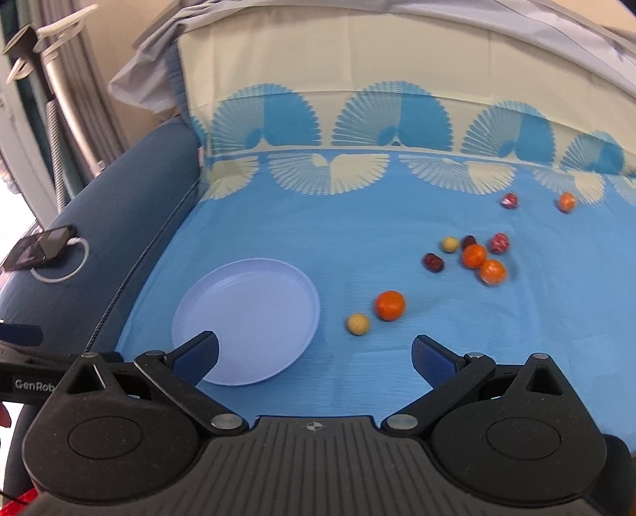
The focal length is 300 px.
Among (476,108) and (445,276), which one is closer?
(445,276)

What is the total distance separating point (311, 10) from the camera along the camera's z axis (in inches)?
18.14

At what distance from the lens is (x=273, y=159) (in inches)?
26.41

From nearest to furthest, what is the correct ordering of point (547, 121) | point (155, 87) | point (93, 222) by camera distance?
point (93, 222) < point (547, 121) < point (155, 87)

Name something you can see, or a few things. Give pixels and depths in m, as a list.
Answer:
- plate [247, 318]: 0.391 m

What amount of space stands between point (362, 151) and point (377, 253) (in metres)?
0.307

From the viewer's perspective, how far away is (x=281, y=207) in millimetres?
569

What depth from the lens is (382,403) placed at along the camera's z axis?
0.291 meters

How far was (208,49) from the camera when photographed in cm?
53.0

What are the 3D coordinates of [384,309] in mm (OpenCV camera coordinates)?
(83, 53, 357)

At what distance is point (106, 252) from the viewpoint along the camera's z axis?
0.381 metres

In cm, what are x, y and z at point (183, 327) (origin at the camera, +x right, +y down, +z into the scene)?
(-18.4, 8.5, 37.6)

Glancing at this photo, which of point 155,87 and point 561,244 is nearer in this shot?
point 561,244

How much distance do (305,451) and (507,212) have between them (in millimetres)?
568

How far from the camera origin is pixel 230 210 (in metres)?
0.588

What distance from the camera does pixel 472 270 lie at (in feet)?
1.307

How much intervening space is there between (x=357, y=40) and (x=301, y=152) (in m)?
0.298

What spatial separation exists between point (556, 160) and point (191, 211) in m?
0.906
